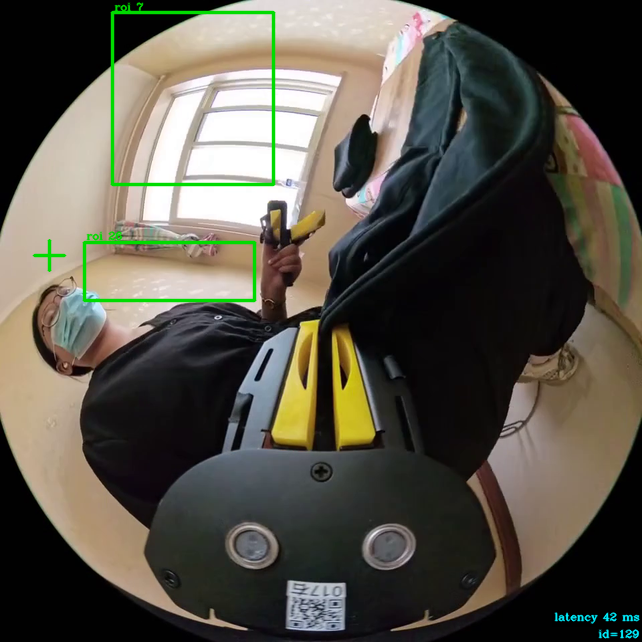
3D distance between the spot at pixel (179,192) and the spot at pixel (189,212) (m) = 0.28
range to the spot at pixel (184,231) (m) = 1.40
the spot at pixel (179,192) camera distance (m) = 1.29
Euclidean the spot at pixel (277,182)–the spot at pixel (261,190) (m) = 0.16
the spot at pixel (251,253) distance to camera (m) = 1.53
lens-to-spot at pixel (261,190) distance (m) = 1.38
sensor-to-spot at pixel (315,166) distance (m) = 1.17
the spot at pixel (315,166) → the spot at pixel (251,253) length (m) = 0.92
